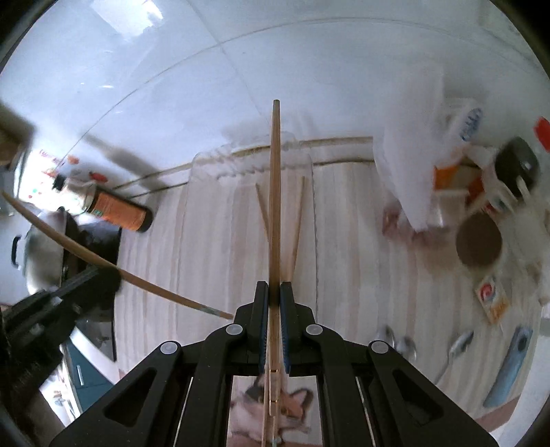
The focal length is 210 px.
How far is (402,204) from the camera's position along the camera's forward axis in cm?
21.5

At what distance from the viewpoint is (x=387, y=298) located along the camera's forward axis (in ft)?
0.84

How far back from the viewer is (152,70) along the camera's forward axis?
137mm

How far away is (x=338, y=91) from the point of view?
0.18m

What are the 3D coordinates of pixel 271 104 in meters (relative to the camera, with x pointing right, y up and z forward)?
(-0.006, 0.143, 0.206)

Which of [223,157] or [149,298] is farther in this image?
[149,298]

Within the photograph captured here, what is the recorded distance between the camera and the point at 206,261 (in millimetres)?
348

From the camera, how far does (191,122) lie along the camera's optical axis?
230mm

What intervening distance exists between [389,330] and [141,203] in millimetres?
568

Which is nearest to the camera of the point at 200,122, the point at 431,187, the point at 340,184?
the point at 431,187

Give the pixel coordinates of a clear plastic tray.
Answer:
(213, 192)

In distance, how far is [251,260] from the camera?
1.063 ft

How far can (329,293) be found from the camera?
28.1 centimetres

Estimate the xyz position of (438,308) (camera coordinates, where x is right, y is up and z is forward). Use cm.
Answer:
(23.6, -11.2, 22.7)

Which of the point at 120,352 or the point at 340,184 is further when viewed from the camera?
the point at 120,352

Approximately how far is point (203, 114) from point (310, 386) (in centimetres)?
40.0

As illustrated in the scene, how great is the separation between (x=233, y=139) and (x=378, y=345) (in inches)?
11.20

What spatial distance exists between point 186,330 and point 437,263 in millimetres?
432

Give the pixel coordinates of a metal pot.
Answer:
[41, 254]
